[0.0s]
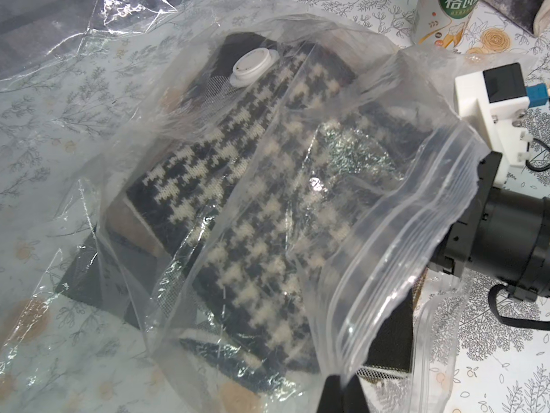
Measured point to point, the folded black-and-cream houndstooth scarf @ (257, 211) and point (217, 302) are 69 mm apart.
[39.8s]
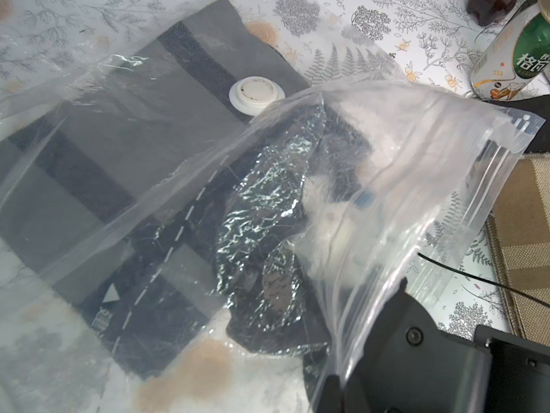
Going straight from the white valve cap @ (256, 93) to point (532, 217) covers 324 mm.
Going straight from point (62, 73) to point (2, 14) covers 86 mm.
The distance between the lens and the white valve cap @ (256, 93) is 338 mm.
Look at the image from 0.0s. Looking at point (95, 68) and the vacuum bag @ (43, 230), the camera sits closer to the vacuum bag @ (43, 230).
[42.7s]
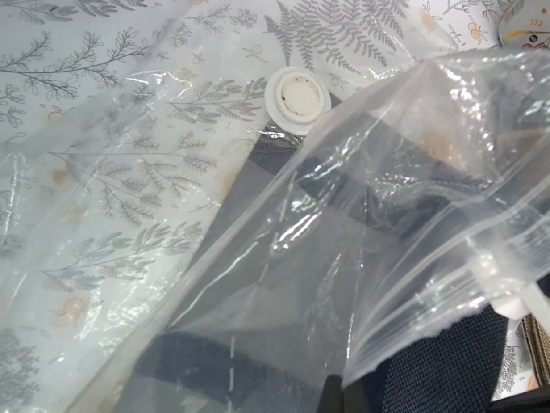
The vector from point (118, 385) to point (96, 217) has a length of 116 mm.
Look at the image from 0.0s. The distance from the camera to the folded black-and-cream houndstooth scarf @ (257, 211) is 241 mm.
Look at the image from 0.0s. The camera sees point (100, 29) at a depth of 461 mm.
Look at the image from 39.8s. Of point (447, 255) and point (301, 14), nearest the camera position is point (447, 255).
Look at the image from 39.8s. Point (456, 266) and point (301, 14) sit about 348 mm from each other.
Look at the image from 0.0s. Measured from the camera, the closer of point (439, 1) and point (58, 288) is point (439, 1).
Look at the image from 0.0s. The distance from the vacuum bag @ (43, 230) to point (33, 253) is 23 mm.
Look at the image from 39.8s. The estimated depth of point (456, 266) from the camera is 302 mm.
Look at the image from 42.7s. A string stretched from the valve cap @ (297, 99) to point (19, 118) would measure 208 mm.
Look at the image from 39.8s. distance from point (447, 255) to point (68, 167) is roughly 387 mm
